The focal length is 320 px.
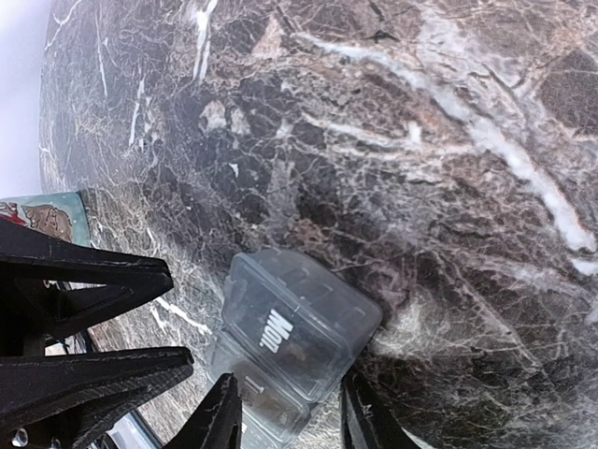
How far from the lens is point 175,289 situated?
156 millimetres

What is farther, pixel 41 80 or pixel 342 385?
pixel 41 80

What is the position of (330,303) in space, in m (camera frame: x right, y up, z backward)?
(0.010, -0.019, -0.075)

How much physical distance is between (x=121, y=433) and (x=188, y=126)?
0.60 metres

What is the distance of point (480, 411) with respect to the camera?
6.7 cm

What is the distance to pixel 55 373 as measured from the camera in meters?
0.06

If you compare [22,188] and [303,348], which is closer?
[303,348]

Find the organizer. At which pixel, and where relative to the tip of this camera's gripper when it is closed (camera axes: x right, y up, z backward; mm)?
(318, 309), offset (6, 33, 22)

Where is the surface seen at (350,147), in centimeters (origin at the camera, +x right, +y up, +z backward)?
(1.6, 2.0, -8.0)

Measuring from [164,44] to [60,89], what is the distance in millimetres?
256

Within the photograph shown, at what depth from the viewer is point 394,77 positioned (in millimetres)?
68

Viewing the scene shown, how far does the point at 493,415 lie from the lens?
0.213ft

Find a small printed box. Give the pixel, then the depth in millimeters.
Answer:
(47, 215), 218 millimeters

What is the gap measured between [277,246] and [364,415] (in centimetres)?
5.8

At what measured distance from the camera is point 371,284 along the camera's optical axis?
8.4 cm

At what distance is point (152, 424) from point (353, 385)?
298mm

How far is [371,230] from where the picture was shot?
0.08 metres

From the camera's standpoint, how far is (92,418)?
0.270 ft

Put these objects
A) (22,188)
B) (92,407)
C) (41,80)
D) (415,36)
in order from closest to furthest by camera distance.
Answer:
(415,36) < (92,407) < (41,80) < (22,188)
